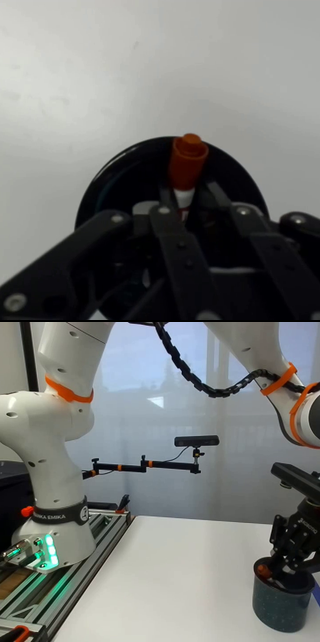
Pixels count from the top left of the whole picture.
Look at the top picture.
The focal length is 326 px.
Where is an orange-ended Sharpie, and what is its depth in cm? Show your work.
Pixel: (187, 170)
Edge pixels: (168, 169), (197, 180)
Apparent size = √((197 − 168)² + (180 − 169)²) = 31 px
True size ≈ 1.5 cm
Depth = focal length × true size ÷ apparent size = 326 × 1.5 ÷ 31 = 15.8 cm
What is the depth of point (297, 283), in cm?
8.1
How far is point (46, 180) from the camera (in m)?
0.252
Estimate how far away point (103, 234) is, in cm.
11.0
